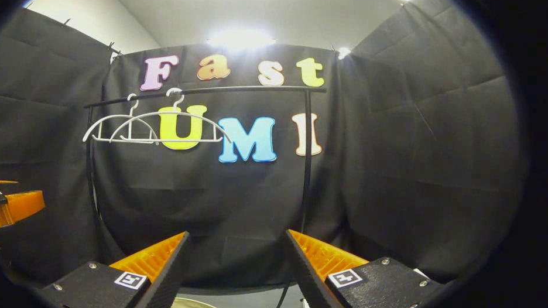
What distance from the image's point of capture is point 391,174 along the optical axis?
695 mm

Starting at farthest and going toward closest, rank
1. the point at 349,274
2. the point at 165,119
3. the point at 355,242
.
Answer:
the point at 165,119 > the point at 355,242 > the point at 349,274

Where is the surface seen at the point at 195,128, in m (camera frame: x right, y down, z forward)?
(-0.467, -0.175, 1.039)

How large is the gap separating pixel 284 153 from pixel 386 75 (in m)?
0.769

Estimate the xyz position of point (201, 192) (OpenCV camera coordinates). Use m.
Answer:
(-0.408, 0.257, 0.987)

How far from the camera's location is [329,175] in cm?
111.2

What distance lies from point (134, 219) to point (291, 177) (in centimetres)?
100.9

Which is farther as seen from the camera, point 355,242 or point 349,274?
point 355,242

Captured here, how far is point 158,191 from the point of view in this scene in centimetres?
91.8

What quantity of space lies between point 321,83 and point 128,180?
4.787 feet

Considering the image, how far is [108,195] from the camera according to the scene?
0.807 m

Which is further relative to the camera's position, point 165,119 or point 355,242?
point 165,119

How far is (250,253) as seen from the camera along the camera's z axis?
38.08 inches

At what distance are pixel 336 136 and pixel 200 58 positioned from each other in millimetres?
1097

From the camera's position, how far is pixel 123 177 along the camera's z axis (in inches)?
33.87

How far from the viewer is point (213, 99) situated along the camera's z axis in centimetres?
109.0

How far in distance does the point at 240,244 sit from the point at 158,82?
129.4 centimetres

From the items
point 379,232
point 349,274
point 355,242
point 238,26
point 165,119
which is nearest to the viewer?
point 349,274

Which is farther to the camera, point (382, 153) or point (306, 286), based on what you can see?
point (382, 153)

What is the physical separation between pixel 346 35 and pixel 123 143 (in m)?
3.456

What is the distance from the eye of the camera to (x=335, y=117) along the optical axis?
3.784ft

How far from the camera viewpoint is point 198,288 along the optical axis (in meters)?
0.826

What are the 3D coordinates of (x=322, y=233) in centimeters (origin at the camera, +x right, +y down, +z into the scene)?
(33.2, 56.4, 107.1)
